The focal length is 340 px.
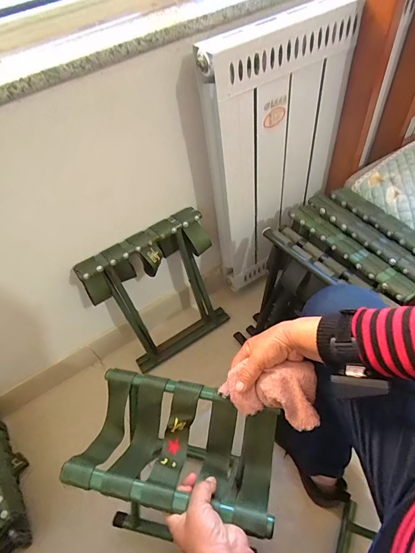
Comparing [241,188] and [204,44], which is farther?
[241,188]

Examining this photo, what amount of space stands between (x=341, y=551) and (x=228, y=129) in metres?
0.98

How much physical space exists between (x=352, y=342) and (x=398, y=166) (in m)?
0.58

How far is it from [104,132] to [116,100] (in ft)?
0.21

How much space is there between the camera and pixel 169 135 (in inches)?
26.45

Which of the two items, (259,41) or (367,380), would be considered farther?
(259,41)

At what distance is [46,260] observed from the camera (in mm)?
717

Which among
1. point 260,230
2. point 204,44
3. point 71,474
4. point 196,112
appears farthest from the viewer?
point 260,230

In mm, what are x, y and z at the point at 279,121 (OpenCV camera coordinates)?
(143, -311, 672)

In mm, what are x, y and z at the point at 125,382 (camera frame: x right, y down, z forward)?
(-139, 180, 570)

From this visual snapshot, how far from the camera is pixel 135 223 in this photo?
782mm

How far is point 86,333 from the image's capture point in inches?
35.56

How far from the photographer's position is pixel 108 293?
772mm

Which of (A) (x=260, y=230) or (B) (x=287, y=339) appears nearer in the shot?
(B) (x=287, y=339)

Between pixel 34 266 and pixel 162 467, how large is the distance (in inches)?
18.79

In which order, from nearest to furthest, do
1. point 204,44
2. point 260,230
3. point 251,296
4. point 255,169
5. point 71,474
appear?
point 71,474 < point 204,44 < point 255,169 < point 260,230 < point 251,296

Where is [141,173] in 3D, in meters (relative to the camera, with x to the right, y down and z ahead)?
(-0.139, -0.218, 0.712)

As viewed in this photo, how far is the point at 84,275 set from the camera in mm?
693

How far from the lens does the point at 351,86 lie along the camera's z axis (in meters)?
0.86

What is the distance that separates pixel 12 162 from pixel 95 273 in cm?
25.1

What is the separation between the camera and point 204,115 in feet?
2.12

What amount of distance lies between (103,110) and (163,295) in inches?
21.16

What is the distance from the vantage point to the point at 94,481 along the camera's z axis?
468 mm
